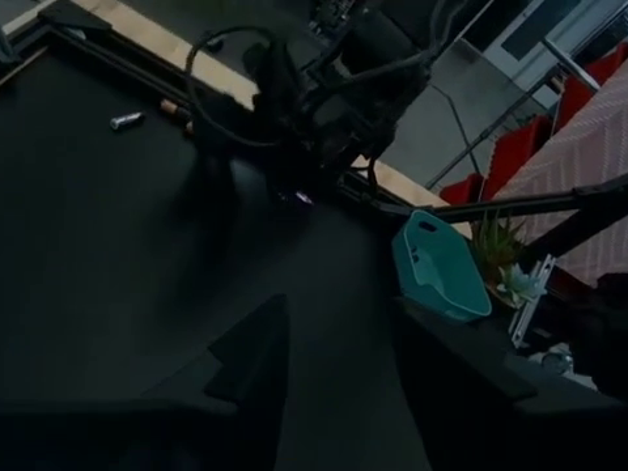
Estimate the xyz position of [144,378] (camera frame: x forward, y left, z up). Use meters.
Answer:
(0.309, 0.126, -0.107)

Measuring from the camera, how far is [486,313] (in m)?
0.519

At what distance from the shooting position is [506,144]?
1.820 meters

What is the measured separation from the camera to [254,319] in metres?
0.089

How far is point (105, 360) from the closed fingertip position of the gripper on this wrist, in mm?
258

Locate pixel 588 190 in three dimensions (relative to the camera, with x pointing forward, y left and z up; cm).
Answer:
(58.8, -37.4, 6.2)

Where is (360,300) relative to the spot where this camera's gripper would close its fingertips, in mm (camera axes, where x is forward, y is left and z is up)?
(397, -48, -57)

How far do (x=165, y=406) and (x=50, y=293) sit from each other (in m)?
0.330

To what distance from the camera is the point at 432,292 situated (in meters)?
0.504

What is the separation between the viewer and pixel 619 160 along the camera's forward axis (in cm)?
140.6

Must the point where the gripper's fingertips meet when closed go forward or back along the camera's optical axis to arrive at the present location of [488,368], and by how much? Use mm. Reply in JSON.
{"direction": "back", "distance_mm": 42}

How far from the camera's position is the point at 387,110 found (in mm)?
371

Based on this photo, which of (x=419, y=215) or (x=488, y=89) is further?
(x=488, y=89)

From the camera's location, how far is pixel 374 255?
583 mm

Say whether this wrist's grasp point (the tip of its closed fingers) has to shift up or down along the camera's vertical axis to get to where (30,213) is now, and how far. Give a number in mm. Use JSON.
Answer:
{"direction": "up", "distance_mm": 38}

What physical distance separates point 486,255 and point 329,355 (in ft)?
0.916

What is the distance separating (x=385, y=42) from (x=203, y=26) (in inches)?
96.40

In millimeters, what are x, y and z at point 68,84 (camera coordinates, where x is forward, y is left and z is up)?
(444, 264, 162)

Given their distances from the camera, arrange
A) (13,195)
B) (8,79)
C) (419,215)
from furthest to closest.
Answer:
(419,215)
(8,79)
(13,195)

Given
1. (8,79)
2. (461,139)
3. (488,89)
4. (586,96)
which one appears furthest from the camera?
(488,89)

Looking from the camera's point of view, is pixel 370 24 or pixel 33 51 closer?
pixel 370 24

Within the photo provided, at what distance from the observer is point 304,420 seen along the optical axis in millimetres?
366

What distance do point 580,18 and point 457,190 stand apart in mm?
3484

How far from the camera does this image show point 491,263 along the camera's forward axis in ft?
1.866

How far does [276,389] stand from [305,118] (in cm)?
30.3

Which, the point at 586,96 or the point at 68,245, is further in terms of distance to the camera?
the point at 586,96

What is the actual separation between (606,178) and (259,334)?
1.712 metres
